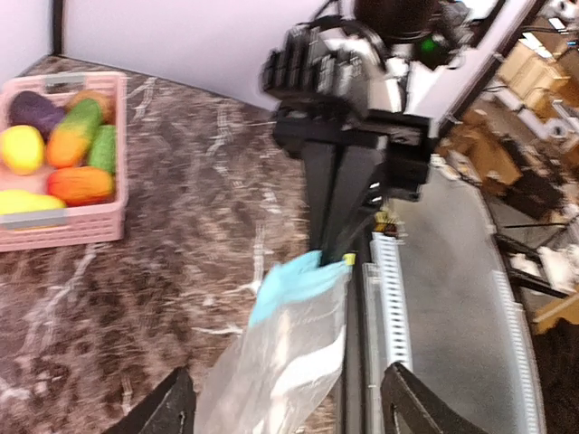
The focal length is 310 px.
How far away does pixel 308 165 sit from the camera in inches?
6.78

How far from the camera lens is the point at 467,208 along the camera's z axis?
0.73 m

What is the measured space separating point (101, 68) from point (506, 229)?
3.17 metres

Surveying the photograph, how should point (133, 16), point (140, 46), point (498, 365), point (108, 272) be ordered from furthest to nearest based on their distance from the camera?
1. point (140, 46)
2. point (133, 16)
3. point (498, 365)
4. point (108, 272)

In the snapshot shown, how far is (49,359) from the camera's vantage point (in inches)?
9.45

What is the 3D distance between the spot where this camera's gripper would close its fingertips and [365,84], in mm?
119

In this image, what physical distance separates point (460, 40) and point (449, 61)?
0.02 m

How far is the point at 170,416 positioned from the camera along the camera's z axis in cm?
7.1

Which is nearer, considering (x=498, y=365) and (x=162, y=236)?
(x=162, y=236)

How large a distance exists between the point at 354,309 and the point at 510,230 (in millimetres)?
2869

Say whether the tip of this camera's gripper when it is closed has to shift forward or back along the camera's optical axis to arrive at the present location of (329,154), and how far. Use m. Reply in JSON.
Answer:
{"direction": "forward", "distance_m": 0.075}

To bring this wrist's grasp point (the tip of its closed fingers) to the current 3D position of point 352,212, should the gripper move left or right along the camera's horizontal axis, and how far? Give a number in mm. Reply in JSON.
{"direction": "right", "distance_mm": 36}

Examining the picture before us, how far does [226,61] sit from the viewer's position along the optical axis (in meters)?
0.62

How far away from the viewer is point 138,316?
312 millimetres

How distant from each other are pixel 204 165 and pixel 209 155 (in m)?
0.03

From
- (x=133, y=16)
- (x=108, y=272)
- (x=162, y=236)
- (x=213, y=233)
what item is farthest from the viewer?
(x=133, y=16)

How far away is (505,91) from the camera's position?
57.0 cm

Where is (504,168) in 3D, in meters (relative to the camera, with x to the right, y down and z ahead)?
(2.408, -0.539, 2.735)

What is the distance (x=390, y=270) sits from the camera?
19.35 inches

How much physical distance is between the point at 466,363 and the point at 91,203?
61.3cm

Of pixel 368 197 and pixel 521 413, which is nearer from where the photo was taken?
pixel 368 197

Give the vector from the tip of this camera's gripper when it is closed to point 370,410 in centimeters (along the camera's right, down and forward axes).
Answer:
(11.0, 19.1, 24.0)

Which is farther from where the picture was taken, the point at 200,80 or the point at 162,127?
the point at 200,80

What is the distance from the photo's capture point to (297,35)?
98 millimetres

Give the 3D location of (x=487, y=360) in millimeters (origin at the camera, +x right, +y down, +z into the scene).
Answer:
(380, 262, 446)

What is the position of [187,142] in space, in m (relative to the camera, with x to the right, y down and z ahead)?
(-0.161, -0.130, 0.506)

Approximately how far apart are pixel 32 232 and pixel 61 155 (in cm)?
11.8
